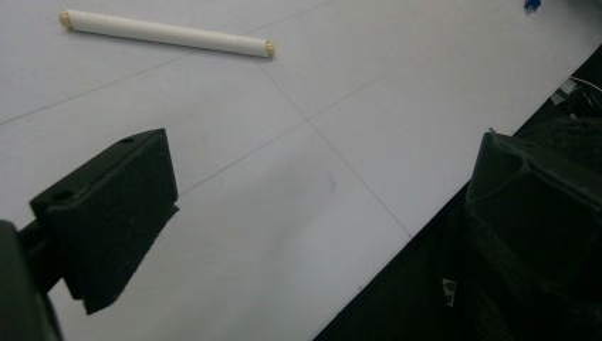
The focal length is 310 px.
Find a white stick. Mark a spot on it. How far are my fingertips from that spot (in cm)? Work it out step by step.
Where the fingertips would meet: pixel (314, 157), depth ≈ 10.8 cm
White stick: pixel (168, 33), depth ≈ 22.1 cm
Ahead = object depth − fingertip depth = 22.1 − 10.8 = 11.3 cm
Right of the fingertips ≈ -10.1 cm
Down from the fingertips ≈ -9.4 cm
Distance = √(ahead² + right² + down²) = √(11.3² + (-10.1)² + (-9.4)²) = 17.8 cm
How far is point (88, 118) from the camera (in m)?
0.187
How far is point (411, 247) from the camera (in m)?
0.215
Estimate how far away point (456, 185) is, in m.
0.228
